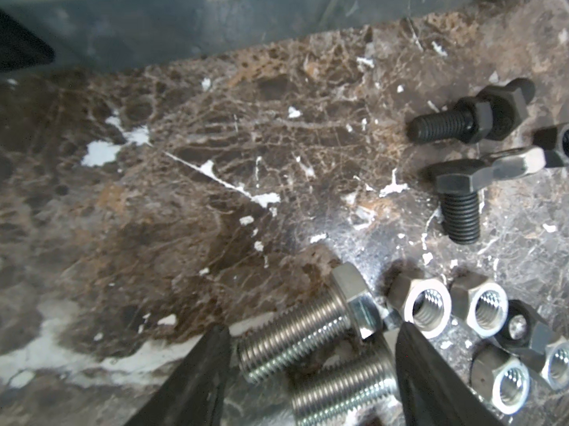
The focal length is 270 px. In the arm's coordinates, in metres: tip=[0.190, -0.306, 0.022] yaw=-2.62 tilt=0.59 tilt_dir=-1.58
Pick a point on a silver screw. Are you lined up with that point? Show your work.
Silver screw: at (344, 308)
Where the gripper would land: (310, 338)
Offset right in the image ≈ 0.011 m
Offset up in the image ≈ 0.011 m
Image right, in the arm's axes = (cos(yaw), sin(yaw)) = (cos(-2.62), sin(-2.62)) = (-0.867, -0.498)
Image up, in the arm's axes = (-sin(yaw), cos(yaw)) = (0.498, -0.867)
Move = offset right · image right + offset up · image up = 0.011 · (-0.867, -0.498) + 0.011 · (0.498, -0.867) = (-0.004, -0.015) m
Target = tip + move = (0.190, -0.306) + (-0.004, -0.015) = (0.186, -0.321) m
Distance to move = √((-0.004)² + (-0.015)²) = 0.016 m
Lined up (within 0.02 m)? 0.016 < 0.02, so yes
